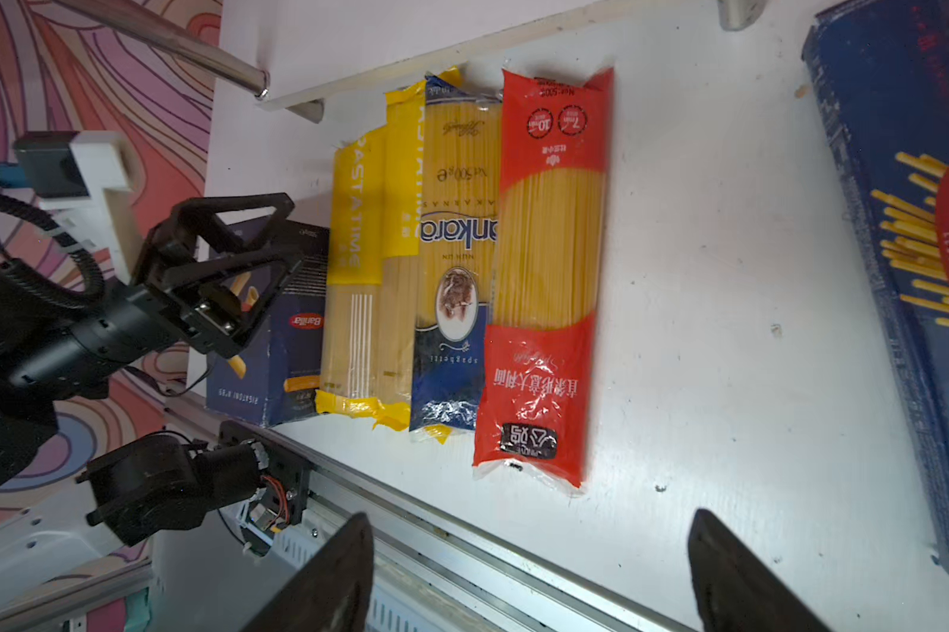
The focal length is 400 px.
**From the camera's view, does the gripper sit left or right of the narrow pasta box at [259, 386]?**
Right.

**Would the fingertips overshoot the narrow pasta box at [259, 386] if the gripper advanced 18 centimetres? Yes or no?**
No.

